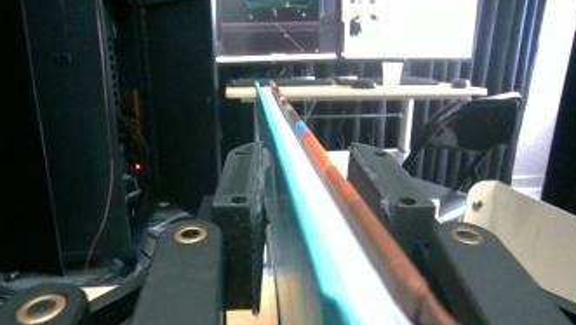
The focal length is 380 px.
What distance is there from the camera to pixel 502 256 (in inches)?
2.66

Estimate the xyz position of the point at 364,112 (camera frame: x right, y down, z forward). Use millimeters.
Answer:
(441, -293, 2220)

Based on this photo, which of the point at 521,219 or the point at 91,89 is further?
the point at 91,89

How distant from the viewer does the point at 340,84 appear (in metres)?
1.68

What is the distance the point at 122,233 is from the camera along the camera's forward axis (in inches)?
56.97

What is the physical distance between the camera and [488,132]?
1.06 meters

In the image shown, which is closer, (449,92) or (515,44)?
(449,92)

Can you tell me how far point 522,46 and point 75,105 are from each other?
7.486 ft

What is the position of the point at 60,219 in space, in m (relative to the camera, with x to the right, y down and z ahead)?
(-0.847, 0.213, 1.360)

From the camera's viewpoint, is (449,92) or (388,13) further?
(388,13)

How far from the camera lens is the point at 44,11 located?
117.7 cm

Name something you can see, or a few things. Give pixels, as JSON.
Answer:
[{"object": "book", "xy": [321, 216]}]

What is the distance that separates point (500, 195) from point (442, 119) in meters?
0.64

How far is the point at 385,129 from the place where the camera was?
7.389ft

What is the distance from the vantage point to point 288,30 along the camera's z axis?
1765 millimetres

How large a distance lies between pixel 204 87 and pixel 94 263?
2.719ft

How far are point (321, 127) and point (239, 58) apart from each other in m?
0.68

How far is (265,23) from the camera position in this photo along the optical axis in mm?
1742
